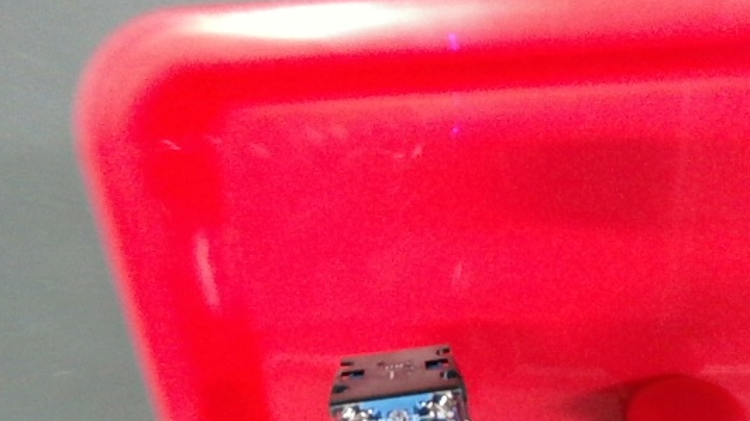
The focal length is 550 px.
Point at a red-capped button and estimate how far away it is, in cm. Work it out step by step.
Location: (681, 416)
Edges: (628, 418), (746, 418)
Size in the image = 746 − 628 = 118 px
Physical size ≈ 3.8 cm
Distance from the camera = focal length × physical size / size in the image = 550 × 3.8 / 118 = 17.7 cm
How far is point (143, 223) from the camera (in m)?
0.159
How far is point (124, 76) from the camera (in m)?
0.144
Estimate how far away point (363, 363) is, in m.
0.156
